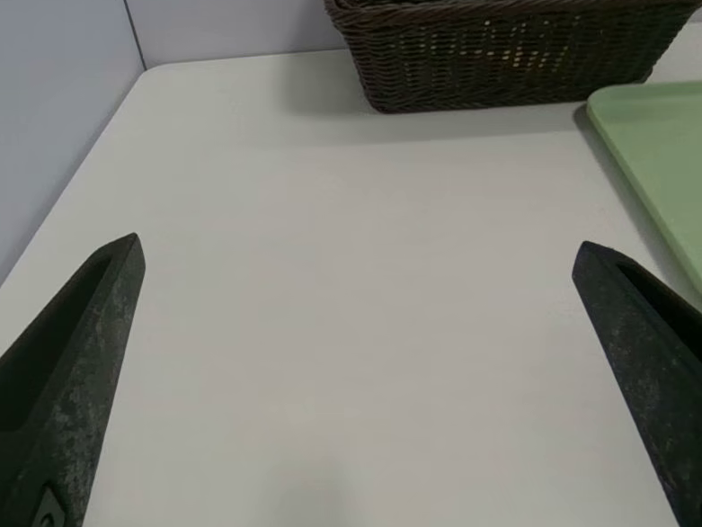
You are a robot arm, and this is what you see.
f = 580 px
- Q: distance between the brown basket at x=522, y=25 and the point at x=188, y=237?
- 11.4 inches
- Is it more than 20 inches from the camera to the point at x=315, y=31?
- Yes
- The point at x=387, y=84 — depth?
- 19.0 inches
- From where this photo was taken, how far away is the brown basket at x=522, y=25?
- 17.2 inches
